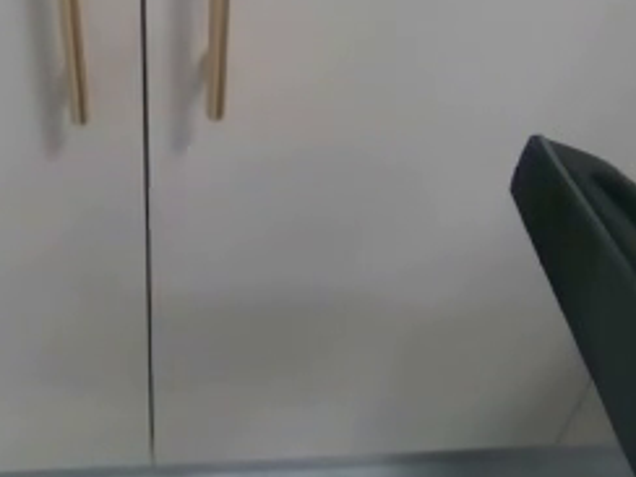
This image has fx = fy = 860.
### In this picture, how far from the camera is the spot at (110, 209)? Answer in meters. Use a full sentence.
The z-distance from the camera to the spot at (110, 209) is 0.559 m.

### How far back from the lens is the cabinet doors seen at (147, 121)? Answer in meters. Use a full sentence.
Relative to the camera, the cabinet doors seen at (147, 121) sit at a depth of 0.514 m.

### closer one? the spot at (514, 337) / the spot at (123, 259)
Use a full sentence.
Looking at the spot at (514, 337) and the spot at (123, 259), what sits nearer the lens is the spot at (123, 259).

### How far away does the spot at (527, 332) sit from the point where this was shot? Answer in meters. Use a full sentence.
As far as I can tell, the spot at (527, 332) is 0.759 m from the camera.

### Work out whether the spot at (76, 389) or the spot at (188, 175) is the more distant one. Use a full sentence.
For the spot at (76, 389) versus the spot at (188, 175), the deeper object is the spot at (76, 389).

